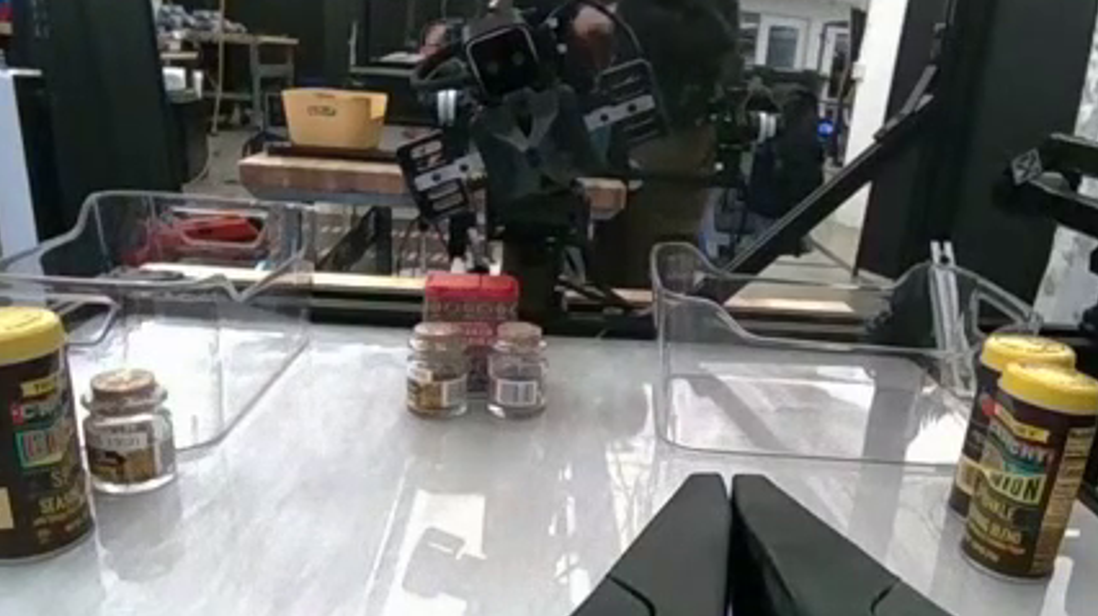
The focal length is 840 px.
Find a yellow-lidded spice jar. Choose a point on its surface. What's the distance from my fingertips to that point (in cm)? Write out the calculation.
Where the fingertips would meet: at (735, 516), depth ≈ 11.0 cm
Yellow-lidded spice jar: at (1050, 398), depth ≈ 41.7 cm
Ahead = object depth - fingertip depth = 41.7 - 11.0 = 30.7 cm
Right of the fingertips ≈ 18.7 cm
Down from the fingertips ≈ -0.5 cm
Total distance = sqrt(ahead^2 + right^2 + down^2) = sqrt(30.7^2 + 18.7^2 + (-0.5)^2) = 36.0 cm
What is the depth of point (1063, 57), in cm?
259.2
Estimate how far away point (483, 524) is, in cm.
43.7
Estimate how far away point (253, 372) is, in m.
0.597
